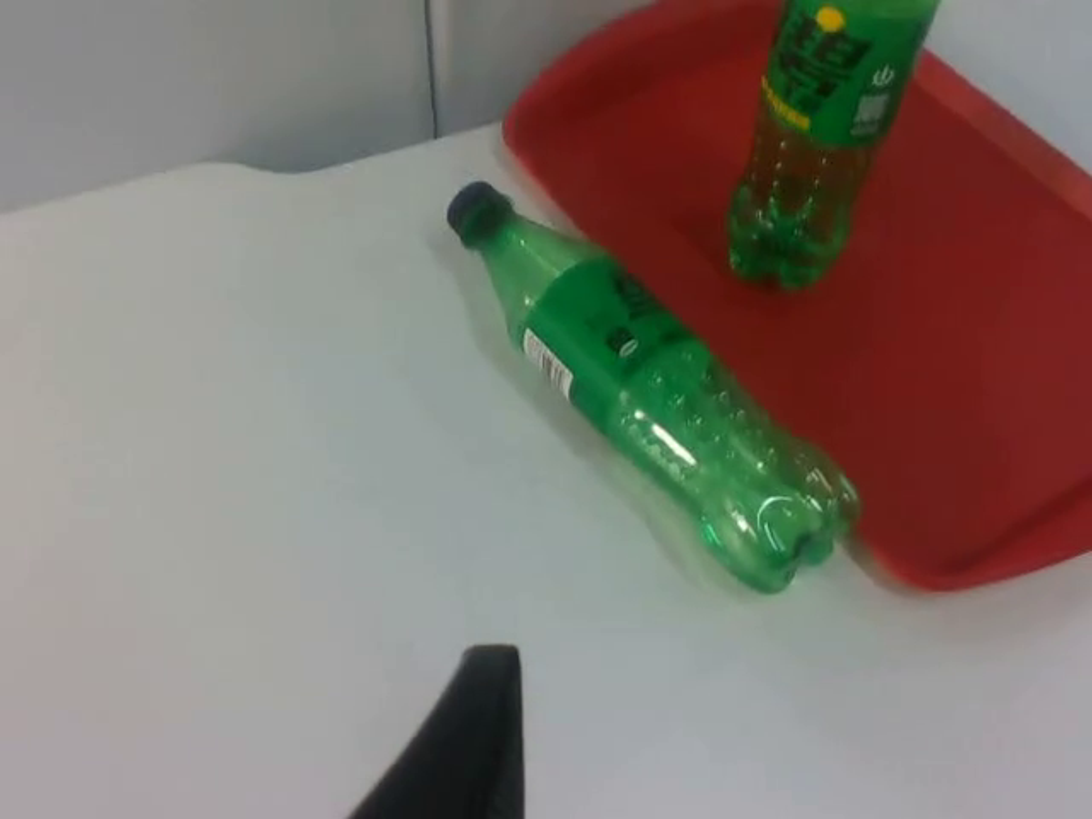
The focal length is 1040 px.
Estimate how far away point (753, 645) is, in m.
0.42
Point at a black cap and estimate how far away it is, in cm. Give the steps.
Location: (480, 205)
Endpoints: (456, 231), (496, 191)
Size in the image = √((496 - 456)² + (231 - 191)²) = 57 px
Physical size ≈ 2.7 cm
Depth = focal length · physical size / size in the image = 1040 · 2.7 / 57 = 49.3 cm
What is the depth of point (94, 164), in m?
0.54
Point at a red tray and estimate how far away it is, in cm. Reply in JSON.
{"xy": [930, 365], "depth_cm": 50.4}
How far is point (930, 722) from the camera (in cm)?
40.7
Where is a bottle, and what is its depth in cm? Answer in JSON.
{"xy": [768, 504], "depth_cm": 40.7}
